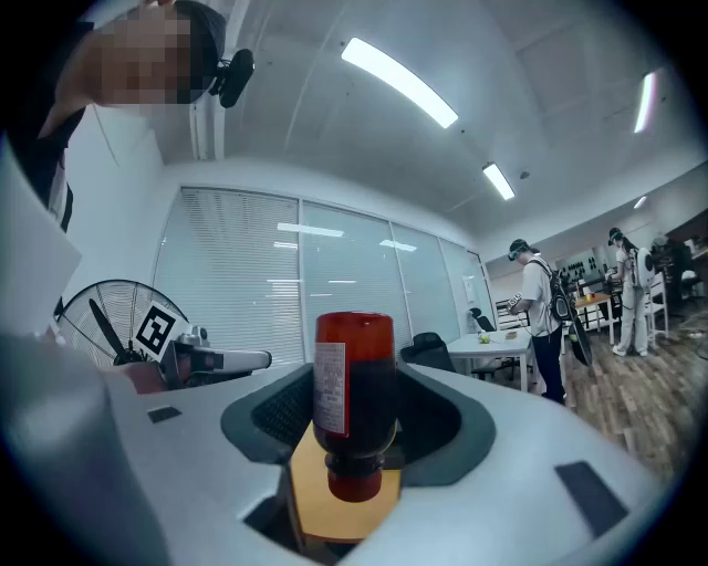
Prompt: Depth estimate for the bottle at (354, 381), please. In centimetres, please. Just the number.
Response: 7.3

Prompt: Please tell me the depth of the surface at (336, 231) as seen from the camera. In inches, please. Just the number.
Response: 61.2

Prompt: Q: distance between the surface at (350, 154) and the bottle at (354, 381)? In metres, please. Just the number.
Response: 2.690

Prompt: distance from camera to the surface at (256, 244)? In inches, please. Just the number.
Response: 45.4

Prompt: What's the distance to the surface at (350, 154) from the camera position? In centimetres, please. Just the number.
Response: 202.7

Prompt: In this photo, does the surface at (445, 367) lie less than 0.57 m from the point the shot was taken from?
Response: No

